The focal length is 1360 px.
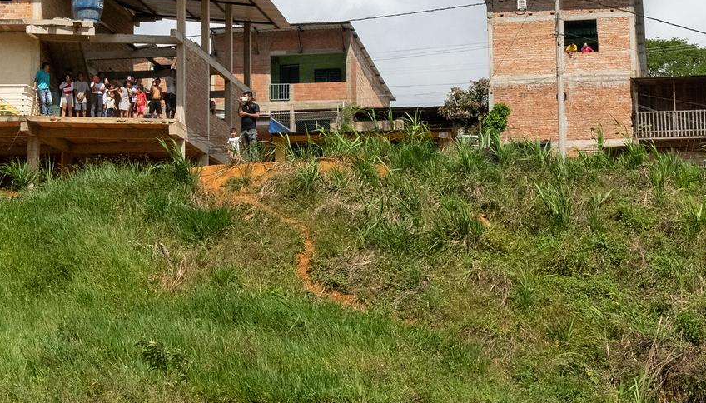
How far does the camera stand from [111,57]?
3231 cm

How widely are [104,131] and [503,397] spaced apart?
658 inches

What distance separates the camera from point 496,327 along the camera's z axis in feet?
61.9

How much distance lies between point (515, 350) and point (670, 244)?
13.3 feet

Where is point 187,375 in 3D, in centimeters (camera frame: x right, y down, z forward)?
(-189, 199, 1552)

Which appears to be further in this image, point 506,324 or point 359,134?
point 359,134

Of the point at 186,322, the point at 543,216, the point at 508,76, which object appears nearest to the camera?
the point at 186,322

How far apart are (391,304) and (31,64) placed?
48.9 feet

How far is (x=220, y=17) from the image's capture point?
122 feet

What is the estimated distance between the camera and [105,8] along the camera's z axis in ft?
114

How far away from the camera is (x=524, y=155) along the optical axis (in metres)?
24.0

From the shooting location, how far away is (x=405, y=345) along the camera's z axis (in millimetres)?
17931

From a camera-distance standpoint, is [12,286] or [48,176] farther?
[48,176]

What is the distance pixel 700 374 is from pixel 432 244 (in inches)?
190

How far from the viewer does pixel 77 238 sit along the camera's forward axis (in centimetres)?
2162

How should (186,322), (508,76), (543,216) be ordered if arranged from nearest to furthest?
1. (186,322)
2. (543,216)
3. (508,76)

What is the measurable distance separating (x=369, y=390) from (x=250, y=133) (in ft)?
44.5

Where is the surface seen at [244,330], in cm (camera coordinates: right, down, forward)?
(-143, 169, 1787)

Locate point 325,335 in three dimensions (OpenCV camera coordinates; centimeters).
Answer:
(-36, 178, 1809)

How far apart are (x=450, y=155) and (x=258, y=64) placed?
25.4 metres

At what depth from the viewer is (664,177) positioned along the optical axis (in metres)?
23.1

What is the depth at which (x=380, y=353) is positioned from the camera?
17.3m

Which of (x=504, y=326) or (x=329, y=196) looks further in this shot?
(x=329, y=196)
